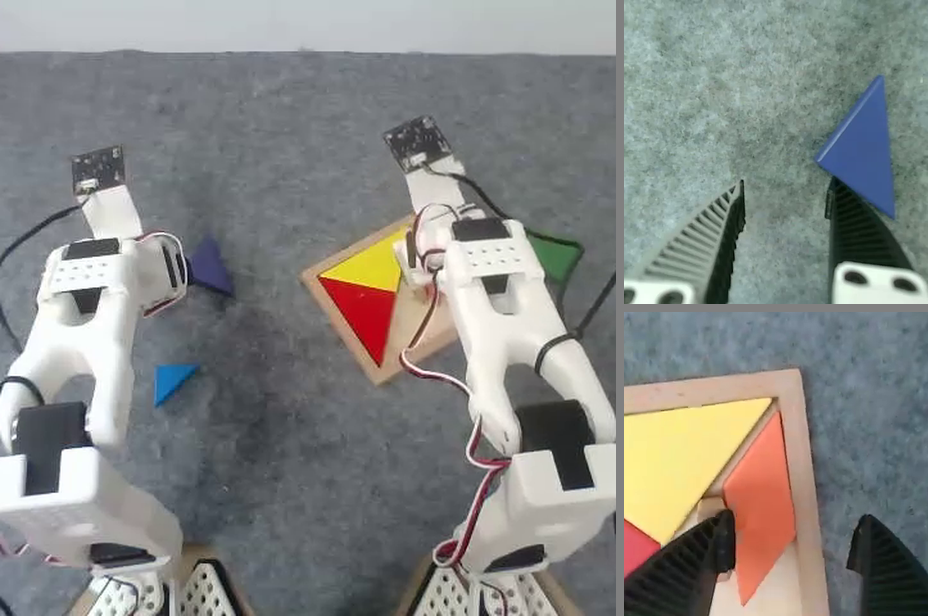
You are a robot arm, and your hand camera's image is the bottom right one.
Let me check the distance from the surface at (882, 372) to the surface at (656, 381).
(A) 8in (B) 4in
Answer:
(B) 4in
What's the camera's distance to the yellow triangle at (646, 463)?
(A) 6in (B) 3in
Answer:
(A) 6in
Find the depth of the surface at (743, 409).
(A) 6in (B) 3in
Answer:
(A) 6in
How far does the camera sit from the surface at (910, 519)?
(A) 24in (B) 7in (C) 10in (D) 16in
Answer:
(B) 7in
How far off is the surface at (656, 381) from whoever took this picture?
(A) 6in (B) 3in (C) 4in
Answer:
(A) 6in
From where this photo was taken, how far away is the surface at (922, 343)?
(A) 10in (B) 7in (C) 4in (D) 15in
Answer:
(B) 7in
